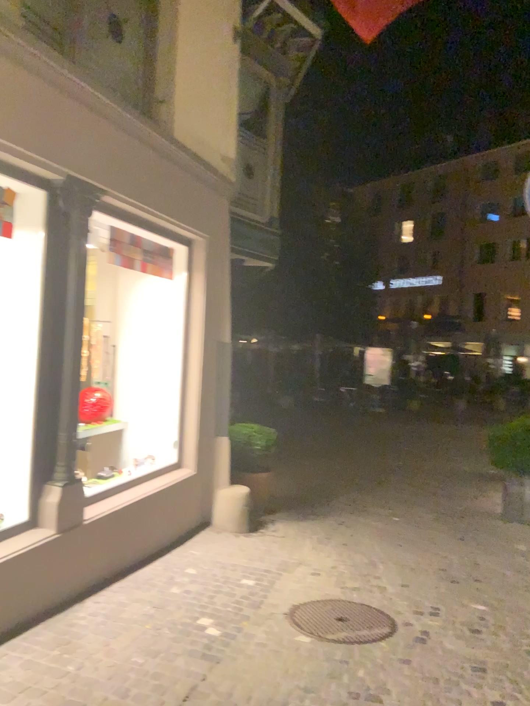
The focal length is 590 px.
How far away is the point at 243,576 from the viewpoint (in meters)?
4.63

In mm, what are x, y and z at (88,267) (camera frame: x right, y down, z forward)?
(-1171, -519, 3920)

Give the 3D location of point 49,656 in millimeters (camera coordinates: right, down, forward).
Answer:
(-1150, 1672, 3156)

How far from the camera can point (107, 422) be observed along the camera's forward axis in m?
4.11

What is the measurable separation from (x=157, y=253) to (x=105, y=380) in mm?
1369

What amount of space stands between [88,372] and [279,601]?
6.87 feet

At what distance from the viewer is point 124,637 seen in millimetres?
3451

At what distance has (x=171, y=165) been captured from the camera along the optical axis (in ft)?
15.5

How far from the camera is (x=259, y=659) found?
332 centimetres

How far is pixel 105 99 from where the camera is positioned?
12.6 ft

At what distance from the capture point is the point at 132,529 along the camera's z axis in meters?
4.47

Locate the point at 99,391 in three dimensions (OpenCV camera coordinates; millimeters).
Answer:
(-1122, 316, 4008)

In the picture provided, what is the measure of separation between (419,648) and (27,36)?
419 centimetres

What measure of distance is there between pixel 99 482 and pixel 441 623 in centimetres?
257

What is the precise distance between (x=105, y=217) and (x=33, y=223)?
485mm

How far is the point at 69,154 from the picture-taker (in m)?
3.53

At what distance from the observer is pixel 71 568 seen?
3.78 metres
